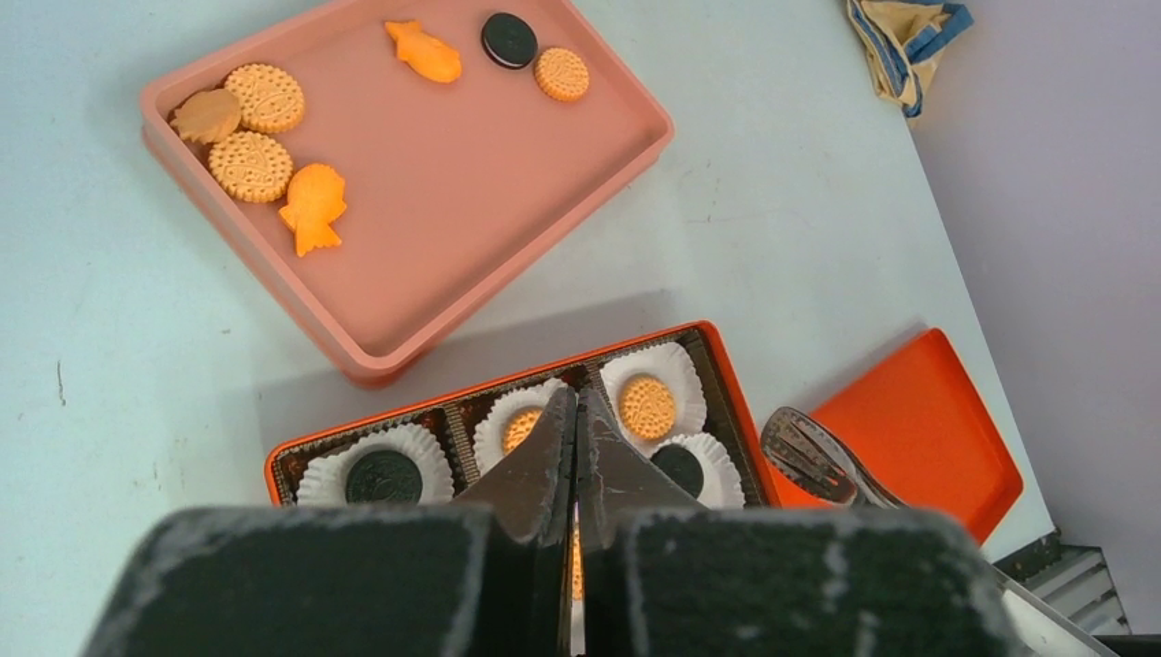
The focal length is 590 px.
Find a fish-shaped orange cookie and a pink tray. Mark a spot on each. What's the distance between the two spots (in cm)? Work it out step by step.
Fish-shaped orange cookie: at (316, 204), depth ≈ 37.7 cm
Pink tray: at (481, 164), depth ≈ 45.7 cm
Gap in the image plane ≈ 10.4 cm
Depth gap = 45.7 - 37.7 = 8.0 cm
Distance = sqrt(gap in the image plane^2 + depth gap^2) = sqrt(10.4^2 + 8.0^2) = 13.1 cm
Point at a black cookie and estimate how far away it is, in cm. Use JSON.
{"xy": [505, 37], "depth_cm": 48.0}
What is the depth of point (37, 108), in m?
0.35
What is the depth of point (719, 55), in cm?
62.7
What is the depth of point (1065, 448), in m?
0.69
